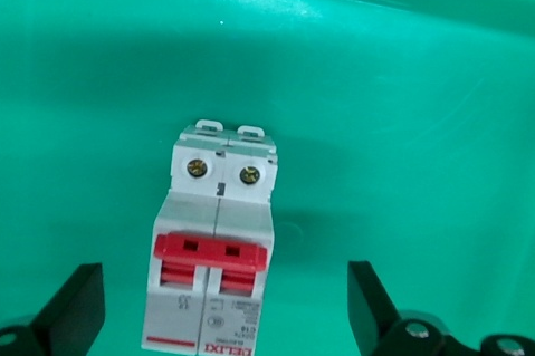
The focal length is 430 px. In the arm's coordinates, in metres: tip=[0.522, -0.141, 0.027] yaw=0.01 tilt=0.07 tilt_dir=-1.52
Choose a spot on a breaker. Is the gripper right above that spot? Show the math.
Breaker: at (209, 251)
Where the gripper would land: (225, 271)
Gap right in the picture ≈ -0.003 m
Gap up in the picture ≈ 0.029 m
Picture right, in the arm's axes = (cos(yaw), sin(yaw)) = (cos(0.01), sin(0.01)) = (1.000, 0.010)
Picture up, in the arm's axes = (-sin(yaw), cos(yaw)) = (-0.010, 1.000)
Move = gap right × picture right + gap up × picture up = -0.003 × (1.000, 0.010) + 0.029 × (-0.010, 1.000) = (-0.003, 0.029) m
Target = tip + move = (0.522, -0.141) + (-0.003, 0.029) = (0.519, -0.112) m
Length of the move = √((-0.003)² + 0.029²) = 0.029 m
Lined up (within 0.02 m)? 0.029 ≥ 0.02, so no
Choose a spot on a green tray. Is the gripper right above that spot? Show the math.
Green tray: at (397, 68)
Where the gripper would land: (225, 271)
Gap right in the picture ≈ 0.072 m
Gap up in the picture ≈ 0.074 m
Picture right, in the arm's axes = (cos(yaw), sin(yaw)) = (cos(0.01), sin(0.01)) = (1.000, 0.010)
Picture up, in the arm's axes = (-sin(yaw), cos(yaw)) = (-0.010, 1.000)
Move = gap right × picture right + gap up × picture up = 0.072 × (1.000, 0.010) + 0.074 × (-0.010, 1.000) = (0.071, 0.075) m
Target = tip + move = (0.522, -0.141) + (0.071, 0.075) = (0.593, -0.066) m
Length of the move = √(0.071² + 0.075²) = 0.103 m
Lined up (within 0.02 m)? 0.103 ≥ 0.02, so no
